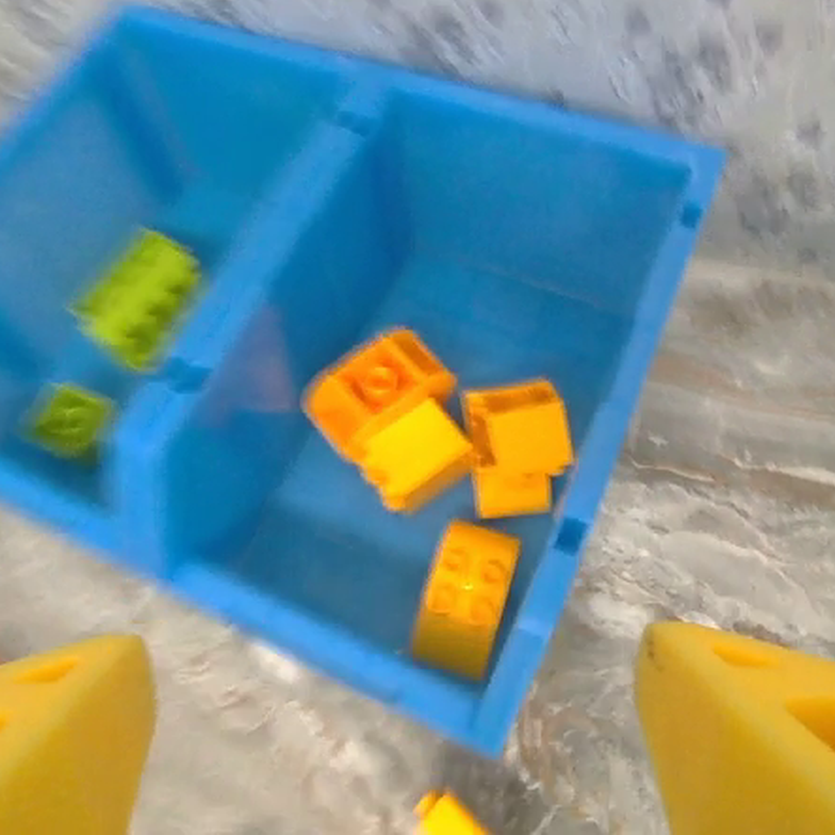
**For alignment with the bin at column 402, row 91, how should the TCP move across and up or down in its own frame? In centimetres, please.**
You'd move 0.8 centimetres right and 5.0 centimetres up.

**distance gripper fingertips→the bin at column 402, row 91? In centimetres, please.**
Close to 28.2 centimetres.

